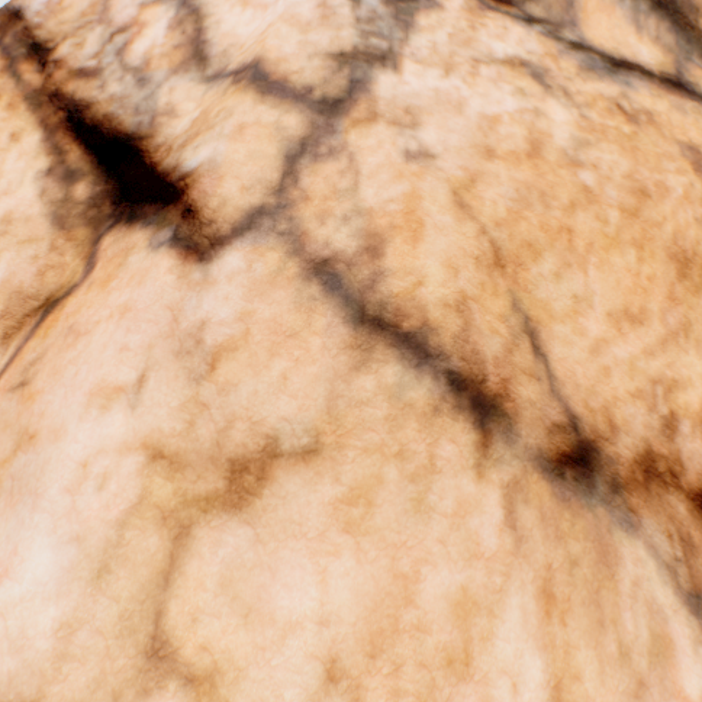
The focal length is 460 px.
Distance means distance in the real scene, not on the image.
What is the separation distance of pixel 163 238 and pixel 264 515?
151cm

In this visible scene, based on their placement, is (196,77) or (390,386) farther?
(196,77)

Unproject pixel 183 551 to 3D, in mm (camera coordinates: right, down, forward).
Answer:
(-661, 778, 1834)

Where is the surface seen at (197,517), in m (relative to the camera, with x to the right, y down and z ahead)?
(-0.62, 0.66, 1.89)

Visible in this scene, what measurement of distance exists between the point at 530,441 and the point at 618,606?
2.58ft

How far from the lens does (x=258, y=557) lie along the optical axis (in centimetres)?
187

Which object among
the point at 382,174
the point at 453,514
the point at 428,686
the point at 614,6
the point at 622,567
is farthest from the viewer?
the point at 614,6

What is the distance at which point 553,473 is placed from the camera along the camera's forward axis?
7.90 ft

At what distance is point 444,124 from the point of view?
3.05 m

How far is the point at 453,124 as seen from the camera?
3.08 metres

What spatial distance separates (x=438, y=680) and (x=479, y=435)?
97 centimetres

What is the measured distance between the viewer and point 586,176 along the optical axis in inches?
128

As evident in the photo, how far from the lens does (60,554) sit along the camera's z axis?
5.77ft

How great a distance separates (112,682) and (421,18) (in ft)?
14.6

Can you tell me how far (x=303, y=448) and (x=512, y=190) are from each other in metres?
2.10

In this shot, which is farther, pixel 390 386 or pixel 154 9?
pixel 154 9

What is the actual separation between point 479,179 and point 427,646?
8.13 feet

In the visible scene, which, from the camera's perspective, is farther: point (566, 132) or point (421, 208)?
point (566, 132)

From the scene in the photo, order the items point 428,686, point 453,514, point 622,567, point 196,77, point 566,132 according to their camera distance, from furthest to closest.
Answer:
1. point 566,132
2. point 196,77
3. point 622,567
4. point 453,514
5. point 428,686

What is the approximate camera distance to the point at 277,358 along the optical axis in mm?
2183

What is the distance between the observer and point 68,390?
6.93 feet

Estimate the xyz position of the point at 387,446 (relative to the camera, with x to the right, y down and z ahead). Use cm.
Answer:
(15, 41, 211)

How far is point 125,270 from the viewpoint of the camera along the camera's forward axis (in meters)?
2.42
